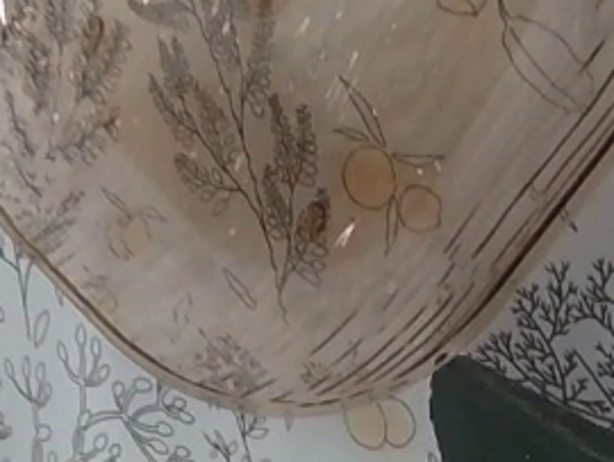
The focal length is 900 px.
The depth of the point at [64, 369] is 8.6 inches.
Between the point at [551, 176] and the point at [39, 99], the object deeper in the scene is the point at [39, 99].
Looking through the camera, the point at [14, 242] is about 8.7 inches away.
Measured point to point, the point at [14, 242] and the point at [64, 369] are 1.4 inches apart.
The point at [421, 83] appears at a camera distance of 6.2 inches.
Relative to the camera, the point at [328, 71] sits at a depth of 6.6 inches.
